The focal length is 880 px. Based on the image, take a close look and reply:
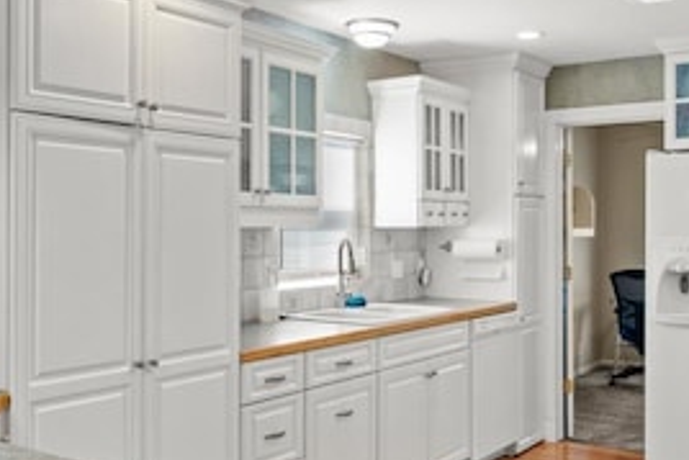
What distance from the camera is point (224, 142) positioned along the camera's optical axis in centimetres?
318

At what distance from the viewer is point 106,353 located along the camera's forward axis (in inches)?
107

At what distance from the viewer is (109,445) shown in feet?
8.85

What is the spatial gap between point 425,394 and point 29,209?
93.2 inches

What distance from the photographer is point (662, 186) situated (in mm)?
4500

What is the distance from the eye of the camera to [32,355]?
8.18 feet

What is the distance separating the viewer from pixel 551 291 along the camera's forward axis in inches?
219

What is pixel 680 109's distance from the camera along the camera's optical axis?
4.75 meters

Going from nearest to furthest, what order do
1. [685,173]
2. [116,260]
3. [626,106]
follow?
[116,260] → [685,173] → [626,106]

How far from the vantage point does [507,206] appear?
522 centimetres

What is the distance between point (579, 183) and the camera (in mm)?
8018

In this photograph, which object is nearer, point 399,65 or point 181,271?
point 181,271

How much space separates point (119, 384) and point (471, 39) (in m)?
2.91

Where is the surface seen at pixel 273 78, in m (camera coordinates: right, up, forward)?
(-0.31, 0.66, 3.86)

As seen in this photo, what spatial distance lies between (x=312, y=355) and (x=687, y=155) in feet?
7.27

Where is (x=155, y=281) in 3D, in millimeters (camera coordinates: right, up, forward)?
(-615, -168, 2878)

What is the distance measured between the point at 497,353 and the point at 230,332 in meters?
2.22

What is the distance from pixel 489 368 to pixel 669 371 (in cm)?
94

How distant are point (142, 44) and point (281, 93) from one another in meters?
1.11

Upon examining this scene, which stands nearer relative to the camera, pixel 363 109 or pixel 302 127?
pixel 302 127

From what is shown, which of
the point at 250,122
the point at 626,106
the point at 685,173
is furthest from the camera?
the point at 626,106

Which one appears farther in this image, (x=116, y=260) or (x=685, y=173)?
(x=685, y=173)

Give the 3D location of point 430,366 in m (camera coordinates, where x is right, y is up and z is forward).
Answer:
(0.42, -0.67, 4.34)
